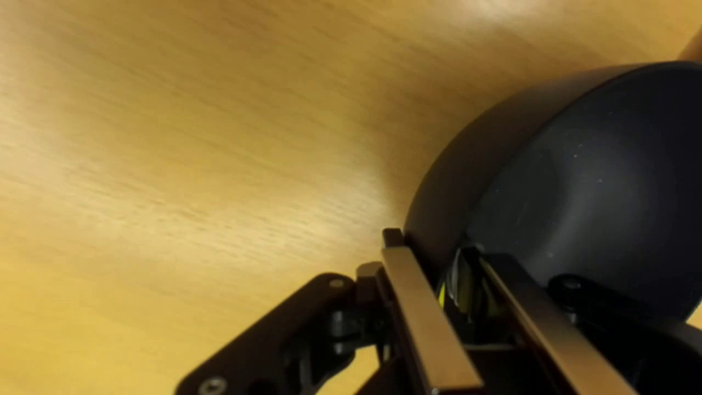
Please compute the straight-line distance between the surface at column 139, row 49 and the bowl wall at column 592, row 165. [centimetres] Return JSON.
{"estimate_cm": 22.2}
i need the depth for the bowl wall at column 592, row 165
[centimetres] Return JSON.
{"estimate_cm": 19.5}
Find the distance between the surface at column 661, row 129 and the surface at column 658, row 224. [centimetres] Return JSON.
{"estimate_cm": 5.0}
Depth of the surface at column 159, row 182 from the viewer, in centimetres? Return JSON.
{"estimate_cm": 22.1}
